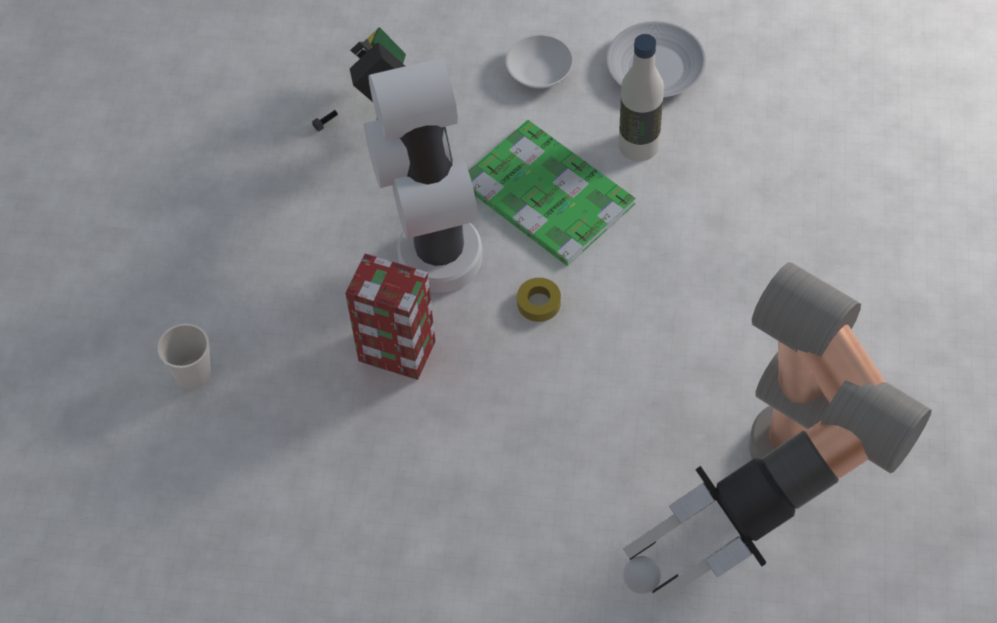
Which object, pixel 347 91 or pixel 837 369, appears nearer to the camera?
pixel 837 369

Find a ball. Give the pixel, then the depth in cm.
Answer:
(642, 575), 199.4 cm

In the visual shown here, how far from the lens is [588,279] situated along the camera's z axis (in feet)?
8.21

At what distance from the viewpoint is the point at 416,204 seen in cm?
235.0

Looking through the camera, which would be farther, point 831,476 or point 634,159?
point 634,159

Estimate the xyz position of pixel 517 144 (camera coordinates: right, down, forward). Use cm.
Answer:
(2.8, -24.5, 261.1)

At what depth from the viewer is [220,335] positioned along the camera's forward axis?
247.0 centimetres

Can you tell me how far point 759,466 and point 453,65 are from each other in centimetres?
99.0

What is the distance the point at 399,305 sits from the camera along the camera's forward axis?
2278mm

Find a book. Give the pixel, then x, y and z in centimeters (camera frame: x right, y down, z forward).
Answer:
(548, 191), at (7.2, -17.2, 256.4)

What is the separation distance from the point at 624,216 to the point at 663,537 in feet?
1.66

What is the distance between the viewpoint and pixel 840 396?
1.94 m

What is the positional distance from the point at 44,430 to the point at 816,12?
131.4 cm

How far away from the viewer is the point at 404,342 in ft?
7.69

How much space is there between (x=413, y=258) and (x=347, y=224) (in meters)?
0.14

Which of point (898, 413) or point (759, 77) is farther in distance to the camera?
point (759, 77)

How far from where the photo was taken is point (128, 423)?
7.877 ft

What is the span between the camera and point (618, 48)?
8.853 ft

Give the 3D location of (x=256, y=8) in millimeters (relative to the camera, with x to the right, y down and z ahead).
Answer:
(-379, -474, 2785)
